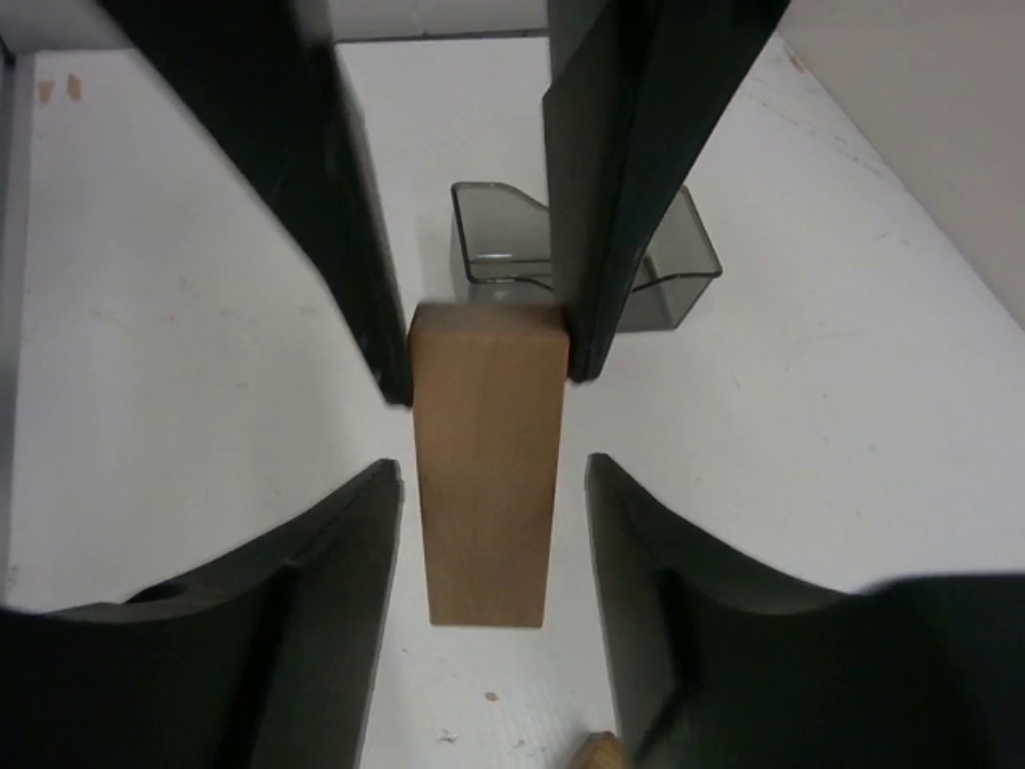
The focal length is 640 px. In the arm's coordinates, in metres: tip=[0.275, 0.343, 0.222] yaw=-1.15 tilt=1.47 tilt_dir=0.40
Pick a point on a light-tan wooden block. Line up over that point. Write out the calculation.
Light-tan wooden block: at (489, 361)
Going straight down, the gripper lands at: (493, 470)
Error right in the image ≈ -0.006 m
Error up in the image ≈ 0.005 m
Image right, in the arm's axes = (cos(yaw), sin(yaw)) = (cos(-1.15), sin(-1.15)) = (0.408, -0.913)
Image up, in the arm's axes = (-sin(yaw), cos(yaw)) = (0.913, 0.408)
Move = error right × image right + error up × image up = -0.006 × (0.408, -0.913) + 0.005 × (0.913, 0.408) = (0.002, 0.008) m
Target = tip + move = (0.275, 0.343) + (0.002, 0.008) = (0.277, 0.351) m
Distance to move = √(0.002² + 0.008²) = 0.008 m
Lined up already (within 0.02 m)? 0.008 < 0.02, so yes
